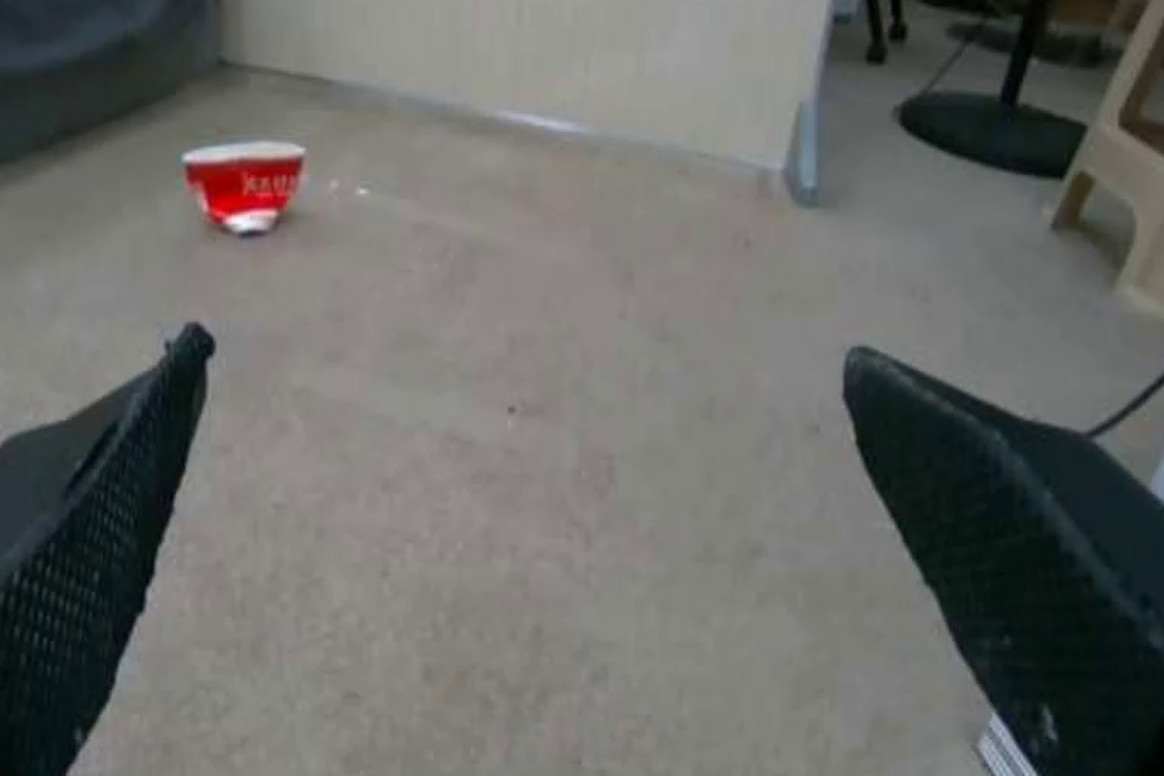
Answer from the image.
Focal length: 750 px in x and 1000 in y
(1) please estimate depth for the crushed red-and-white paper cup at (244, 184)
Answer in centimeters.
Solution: From the lens, the crushed red-and-white paper cup at (244, 184) is about 98.9 centimeters away.
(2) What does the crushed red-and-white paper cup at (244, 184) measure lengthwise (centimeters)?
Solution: Tip to tip, the crushed red-and-white paper cup at (244, 184) measures about 13.9 centimeters.
